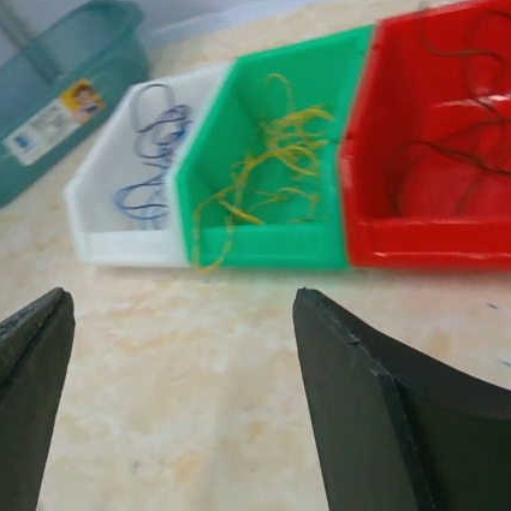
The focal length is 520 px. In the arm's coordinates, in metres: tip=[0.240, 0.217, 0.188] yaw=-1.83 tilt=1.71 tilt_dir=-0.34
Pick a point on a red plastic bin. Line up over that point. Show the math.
Red plastic bin: pixel (470, 161)
Going straight down, the gripper lands at: (367, 508)
Error right in the image ≈ 0.124 m
Error up in the image ≈ 0.192 m
Image right, in the arm's axes = (cos(yaw), sin(yaw)) = (cos(-1.83), sin(-1.83)) = (-0.256, -0.967)
Image up, in the arm's axes = (-sin(yaw), cos(yaw)) = (0.967, -0.256)
Move = error right × image right + error up × image up = 0.124 × (-0.256, -0.967) + 0.192 × (0.967, -0.256) = (0.154, -0.169) m
New position = tip + move = (0.240, 0.217) + (0.154, -0.169) = (0.394, 0.048) m
Length of the move = √(0.154² + (-0.169)²) = 0.229 m
Lined up before moving (within 0.02 m)? 0.229 ≥ 0.02, so no
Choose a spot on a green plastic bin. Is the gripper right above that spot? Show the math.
Green plastic bin: pixel (321, 63)
Going straight down, the gripper lands at: (367, 508)
Error right in the image ≈ 0.060 m (measured in the arm's xy plane; from this camera angle, the point appears left of the landing spot)
Error up in the image ≈ 0.288 m
Image right, in the arm's axes = (cos(yaw), sin(yaw)) = (cos(-1.83), sin(-1.83)) = (-0.256, -0.967)
Image up, in the arm's axes = (-sin(yaw), cos(yaw)) = (0.967, -0.256)
Move = error right × image right + error up × image up = 0.060 × (-0.256, -0.967) + 0.288 × (0.967, -0.256) = (0.263, -0.132) m
New position = tip + move = (0.240, 0.217) + (0.263, -0.132) = (0.503, 0.085) m
Length of the move = √(0.263² + (-0.132)²) = 0.294 m
Lined up (within 0.02 m)? 0.294 ≥ 0.02, so no
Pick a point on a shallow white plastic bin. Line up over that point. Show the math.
Shallow white plastic bin: pixel (119, 198)
Going straight down, the gripper lands at: (367, 508)
Error right in the image ≈ -0.147 m
Error up in the image ≈ 0.278 m
Image right, in the arm's axes = (cos(yaw), sin(yaw)) = (cos(-1.83), sin(-1.83)) = (-0.256, -0.967)
Image up, in the arm's axes = (-sin(yaw), cos(yaw)) = (0.967, -0.256)
Move = error right × image right + error up × image up = -0.147 × (-0.256, -0.967) + 0.278 × (0.967, -0.256) = (0.306, 0.071) m
New position = tip + move = (0.240, 0.217) + (0.306, 0.071) = (0.546, 0.288) m
Length of the move = √(0.306² + 0.071²) = 0.314 m
Lined up before moving (within 0.02 m)? 0.314 ≥ 0.02, so no
